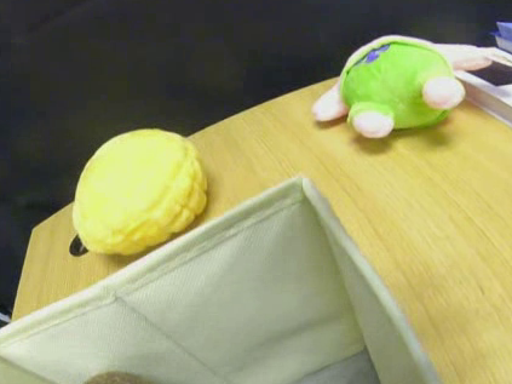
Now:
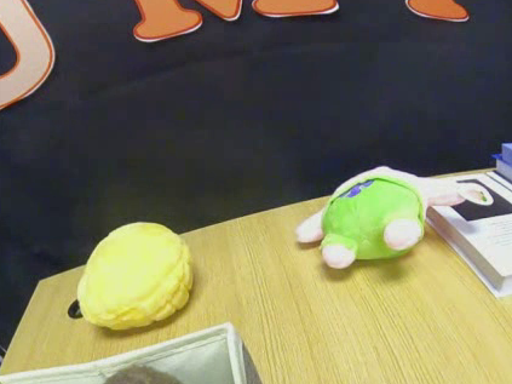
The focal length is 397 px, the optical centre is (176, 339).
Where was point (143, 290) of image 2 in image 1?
[151, 198]
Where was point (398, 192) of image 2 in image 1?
[421, 53]
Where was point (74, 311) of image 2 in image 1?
[77, 247]
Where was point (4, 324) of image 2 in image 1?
[7, 285]
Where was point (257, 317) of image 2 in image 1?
hidden
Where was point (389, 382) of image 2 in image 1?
[483, 257]
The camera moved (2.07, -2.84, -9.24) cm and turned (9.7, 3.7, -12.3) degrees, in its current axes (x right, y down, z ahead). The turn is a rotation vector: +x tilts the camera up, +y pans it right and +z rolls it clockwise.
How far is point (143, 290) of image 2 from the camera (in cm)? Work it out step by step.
Same point in image 1: (151, 198)
Lens distortion: too large to triangulate
Depth by eye ~ 47.5 cm
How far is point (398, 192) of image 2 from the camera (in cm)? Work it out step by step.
Same point in image 1: (421, 53)
Lens distortion: too large to triangulate
Depth by eye ~ 36.9 cm
